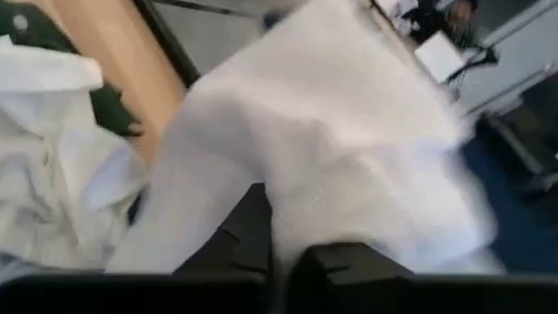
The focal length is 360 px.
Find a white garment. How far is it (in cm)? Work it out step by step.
Pixel: (13, 180)
Edges: (3, 251), (28, 48)
Span in the image = sqrt((28 - 3)**2 + (251 - 48)**2) = 205 px
Actual span ~ 15.3 cm
Depth = focal length * actual span / span in the image = 360 * 15.3 / 205 = 26.9 cm
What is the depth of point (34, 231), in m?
0.275
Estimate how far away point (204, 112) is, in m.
0.127
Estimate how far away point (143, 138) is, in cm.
43.4
